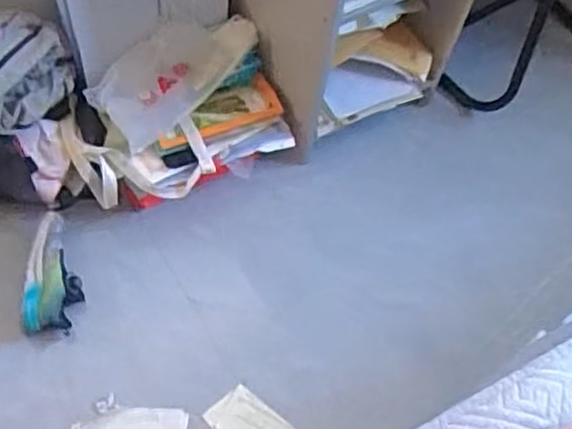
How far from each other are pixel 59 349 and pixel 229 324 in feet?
1.018

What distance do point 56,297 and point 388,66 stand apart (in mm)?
795

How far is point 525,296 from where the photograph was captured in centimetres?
145.6

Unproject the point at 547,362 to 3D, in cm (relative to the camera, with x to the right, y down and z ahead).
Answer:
(30.6, 17.4, 85.8)

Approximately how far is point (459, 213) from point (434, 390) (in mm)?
420

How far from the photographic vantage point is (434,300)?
4.647 ft

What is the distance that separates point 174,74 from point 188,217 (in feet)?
0.923

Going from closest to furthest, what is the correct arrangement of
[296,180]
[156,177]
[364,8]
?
[364,8] → [156,177] → [296,180]

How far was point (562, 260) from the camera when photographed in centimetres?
151.9

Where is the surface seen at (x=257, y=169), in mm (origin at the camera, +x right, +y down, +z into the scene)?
(-60, -92, 1493)

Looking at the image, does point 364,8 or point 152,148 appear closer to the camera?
point 364,8

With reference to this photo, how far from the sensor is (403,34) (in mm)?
1459

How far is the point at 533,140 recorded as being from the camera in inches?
63.36

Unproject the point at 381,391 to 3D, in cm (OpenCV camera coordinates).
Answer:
(16.8, 31.3, 128.3)

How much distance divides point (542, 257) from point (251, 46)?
735 millimetres

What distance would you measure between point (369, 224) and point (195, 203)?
0.359 meters

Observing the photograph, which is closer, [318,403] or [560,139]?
[318,403]

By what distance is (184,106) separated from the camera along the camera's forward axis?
1.378 meters

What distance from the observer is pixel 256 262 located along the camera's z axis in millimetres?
1422

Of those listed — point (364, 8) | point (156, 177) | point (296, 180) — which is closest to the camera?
point (364, 8)

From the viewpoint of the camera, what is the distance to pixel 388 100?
150.7 cm

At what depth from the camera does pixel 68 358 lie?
1275 millimetres
